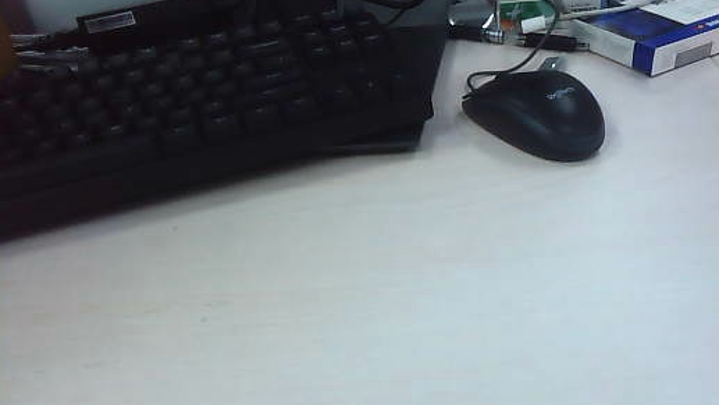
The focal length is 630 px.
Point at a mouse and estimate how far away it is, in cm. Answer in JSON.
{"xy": [543, 113], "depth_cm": 38.7}
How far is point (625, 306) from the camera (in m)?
0.29
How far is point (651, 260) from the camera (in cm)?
31.5
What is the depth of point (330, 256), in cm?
33.4
